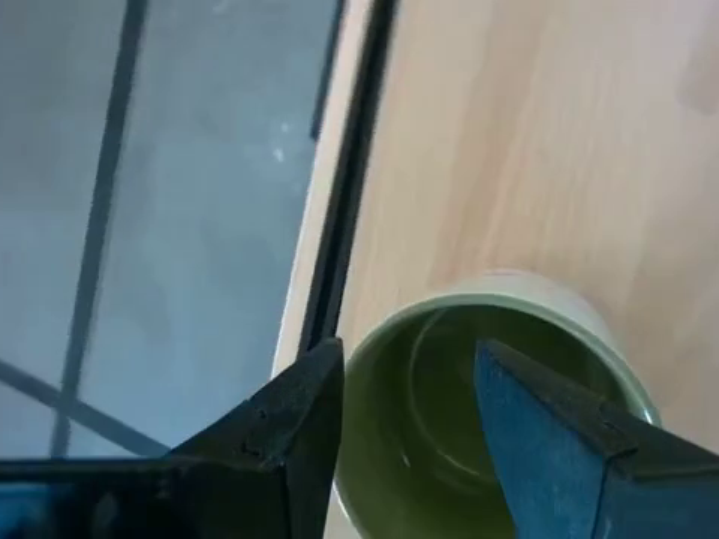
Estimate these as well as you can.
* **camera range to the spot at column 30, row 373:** 151 centimetres
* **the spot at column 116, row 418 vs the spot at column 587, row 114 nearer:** the spot at column 587, row 114
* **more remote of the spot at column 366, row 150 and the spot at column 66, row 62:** the spot at column 66, row 62
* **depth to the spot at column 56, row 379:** 148 centimetres
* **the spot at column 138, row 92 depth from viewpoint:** 129 centimetres
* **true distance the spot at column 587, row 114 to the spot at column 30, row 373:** 177 centimetres
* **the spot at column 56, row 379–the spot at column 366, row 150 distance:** 158 centimetres
